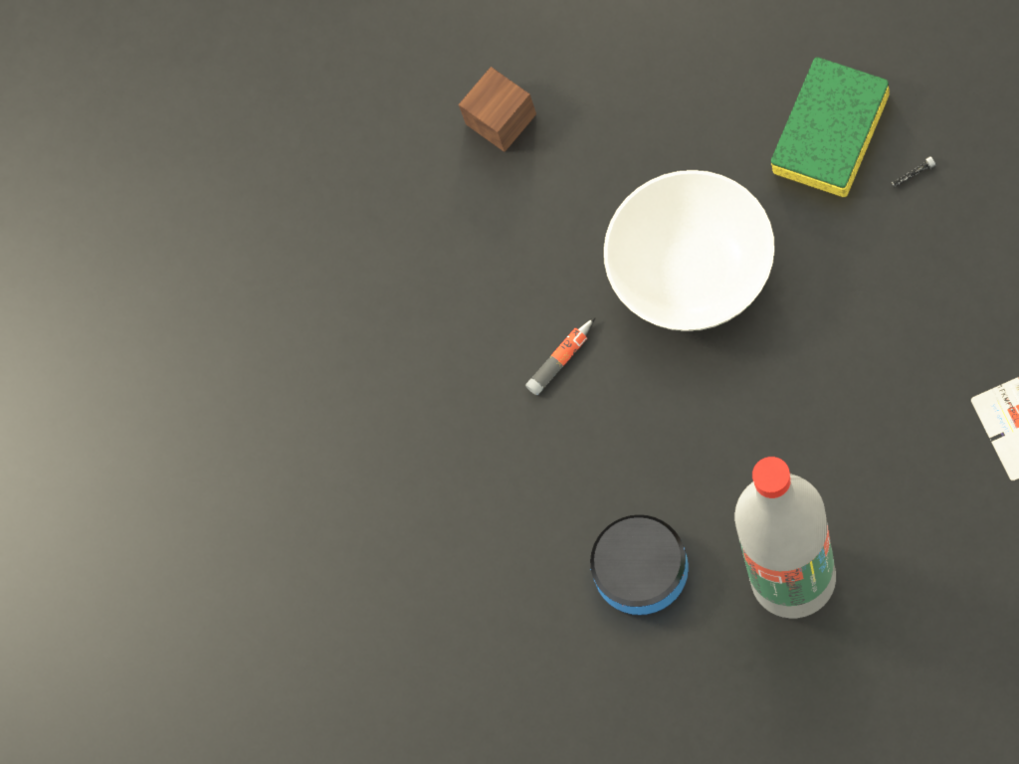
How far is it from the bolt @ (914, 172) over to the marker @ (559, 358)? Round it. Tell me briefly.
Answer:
Measured in 3D, the distance from the bolt @ (914, 172) to the marker @ (559, 358) is 0.4 metres.
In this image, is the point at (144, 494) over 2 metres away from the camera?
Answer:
Yes
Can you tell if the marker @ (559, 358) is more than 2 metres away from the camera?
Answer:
Yes
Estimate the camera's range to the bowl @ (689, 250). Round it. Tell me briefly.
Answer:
The range from the camera to the bowl @ (689, 250) is 3.3 metres.
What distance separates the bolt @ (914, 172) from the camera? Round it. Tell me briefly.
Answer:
The camera is separated from the bolt @ (914, 172) by 3.3 metres.
